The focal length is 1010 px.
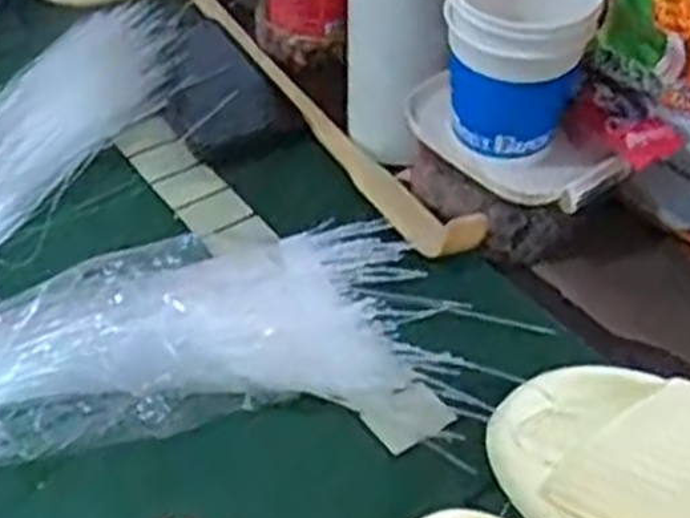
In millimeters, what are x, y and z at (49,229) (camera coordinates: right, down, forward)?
(-167, -17, 567)

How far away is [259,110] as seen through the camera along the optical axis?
0.663 meters

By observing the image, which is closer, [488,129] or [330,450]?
[330,450]

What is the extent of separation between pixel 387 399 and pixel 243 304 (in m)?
0.081

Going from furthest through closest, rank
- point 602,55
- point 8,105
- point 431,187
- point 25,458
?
point 8,105 > point 431,187 > point 602,55 > point 25,458

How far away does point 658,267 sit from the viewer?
1.958 feet

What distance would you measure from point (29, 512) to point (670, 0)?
0.367 metres

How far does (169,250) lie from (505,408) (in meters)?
0.177

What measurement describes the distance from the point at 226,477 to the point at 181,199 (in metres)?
0.201

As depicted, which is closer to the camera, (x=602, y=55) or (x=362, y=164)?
(x=602, y=55)

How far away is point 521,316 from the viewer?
548mm

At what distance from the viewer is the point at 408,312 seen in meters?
0.497

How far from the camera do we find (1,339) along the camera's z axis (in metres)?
0.457

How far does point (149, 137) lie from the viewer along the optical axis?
65.4 centimetres

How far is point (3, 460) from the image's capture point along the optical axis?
447mm

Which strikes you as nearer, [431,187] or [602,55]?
[602,55]

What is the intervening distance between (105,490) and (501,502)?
0.587 feet

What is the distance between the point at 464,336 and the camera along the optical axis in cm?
52.6

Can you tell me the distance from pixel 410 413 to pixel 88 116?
0.314 metres

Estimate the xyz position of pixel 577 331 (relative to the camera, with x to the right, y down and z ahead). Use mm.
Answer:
(122, 38, 537)

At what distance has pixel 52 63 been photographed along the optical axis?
68.5 cm

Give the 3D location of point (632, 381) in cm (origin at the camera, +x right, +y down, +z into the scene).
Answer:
(13.3, 5.7, 47.5)

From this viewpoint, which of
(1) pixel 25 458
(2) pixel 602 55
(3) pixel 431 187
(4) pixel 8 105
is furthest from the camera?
(4) pixel 8 105
